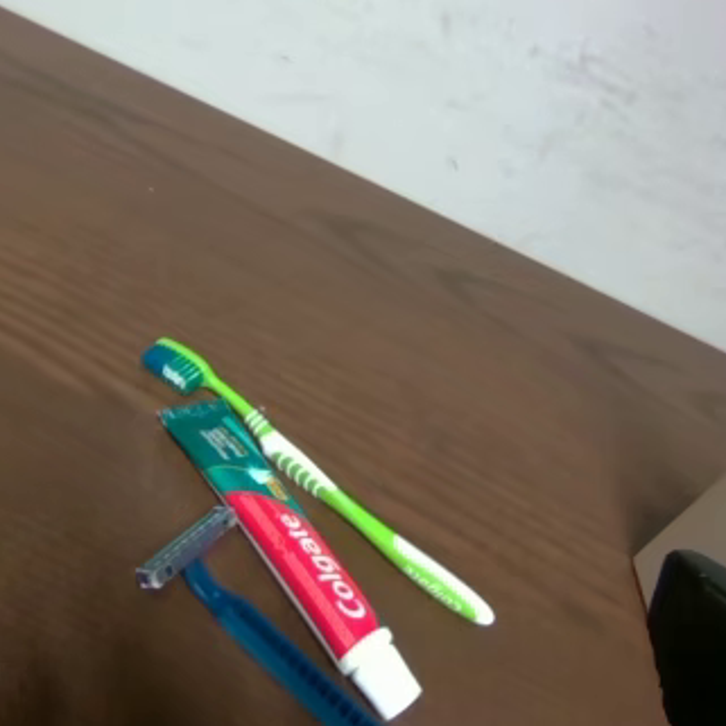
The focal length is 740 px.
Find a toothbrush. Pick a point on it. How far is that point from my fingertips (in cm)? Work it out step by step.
Where the fingertips would meet: at (279, 594), depth ≈ 9.5 cm
Toothbrush: at (173, 358), depth ≈ 33.3 cm
Forward = object depth - fingertip depth = 33.3 - 9.5 = 23.8 cm
Right of the fingertips ≈ -5.1 cm
Down from the fingertips ≈ -2.3 cm
Distance = √(forward² + right² + down²) = √(23.8² + (-5.1)² + (-2.3)²) = 24.4 cm
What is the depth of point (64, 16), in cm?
58.6
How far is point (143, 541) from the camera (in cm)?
26.8
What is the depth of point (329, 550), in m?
0.272
